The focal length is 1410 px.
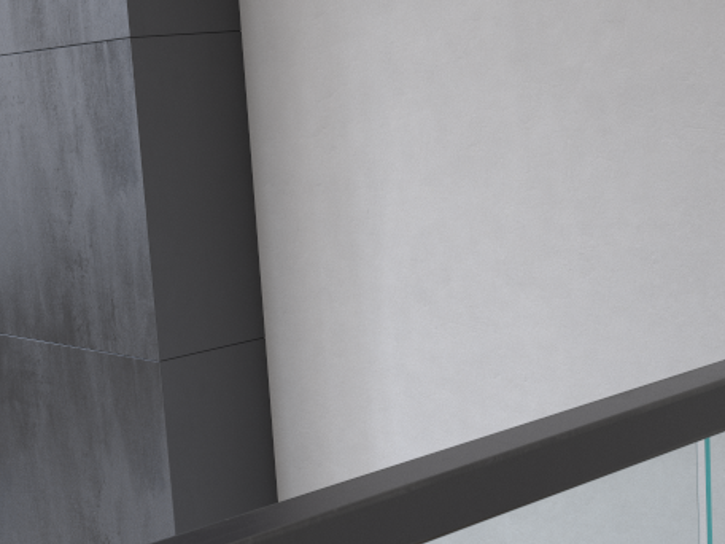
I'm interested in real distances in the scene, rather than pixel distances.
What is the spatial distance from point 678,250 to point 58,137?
1.55 m

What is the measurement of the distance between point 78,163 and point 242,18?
0.52 meters

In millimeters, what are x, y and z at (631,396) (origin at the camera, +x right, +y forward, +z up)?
(240, 1304, -113)

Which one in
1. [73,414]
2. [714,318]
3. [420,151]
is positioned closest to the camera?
[714,318]

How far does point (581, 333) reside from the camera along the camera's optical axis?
2.74 meters

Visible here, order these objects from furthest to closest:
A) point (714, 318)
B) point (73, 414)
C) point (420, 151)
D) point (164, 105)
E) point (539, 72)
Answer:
1. point (73, 414)
2. point (164, 105)
3. point (420, 151)
4. point (539, 72)
5. point (714, 318)

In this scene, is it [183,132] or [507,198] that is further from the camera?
[183,132]

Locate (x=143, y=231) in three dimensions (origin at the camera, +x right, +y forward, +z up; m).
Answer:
(-0.50, 3.18, 0.09)

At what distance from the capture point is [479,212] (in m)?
2.88

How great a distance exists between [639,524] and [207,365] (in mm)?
2088

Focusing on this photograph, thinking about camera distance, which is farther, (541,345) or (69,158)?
(69,158)

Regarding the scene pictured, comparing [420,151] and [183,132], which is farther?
[183,132]

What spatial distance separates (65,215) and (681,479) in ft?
7.61

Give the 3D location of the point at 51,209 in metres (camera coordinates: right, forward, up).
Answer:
(-0.77, 3.45, 0.16)

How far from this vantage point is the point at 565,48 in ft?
8.78

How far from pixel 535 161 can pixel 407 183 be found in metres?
0.34

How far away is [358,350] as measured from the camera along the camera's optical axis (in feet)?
10.5

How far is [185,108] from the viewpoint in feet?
10.6

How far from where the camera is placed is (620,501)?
1.29 meters

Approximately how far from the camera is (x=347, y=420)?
10.7 feet

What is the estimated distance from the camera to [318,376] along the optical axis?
331cm

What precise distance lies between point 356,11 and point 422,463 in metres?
2.05

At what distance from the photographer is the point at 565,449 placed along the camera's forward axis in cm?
119
